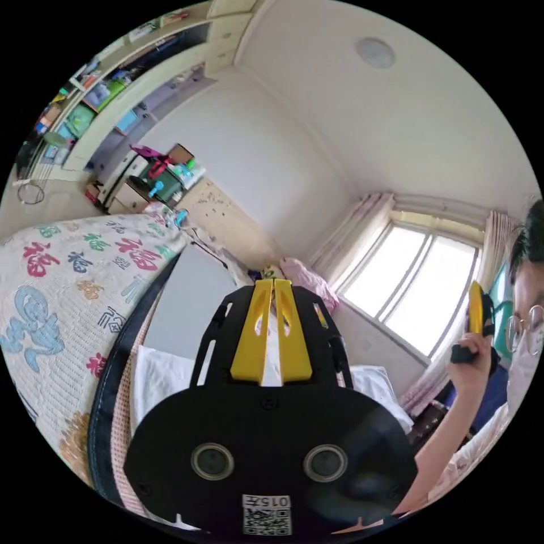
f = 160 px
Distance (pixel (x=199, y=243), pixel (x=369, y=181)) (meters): 4.00
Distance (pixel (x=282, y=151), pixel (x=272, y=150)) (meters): 0.23
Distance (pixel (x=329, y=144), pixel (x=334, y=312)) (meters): 3.77
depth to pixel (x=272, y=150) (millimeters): 2800
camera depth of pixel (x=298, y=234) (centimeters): 368
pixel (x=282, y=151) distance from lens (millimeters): 2860
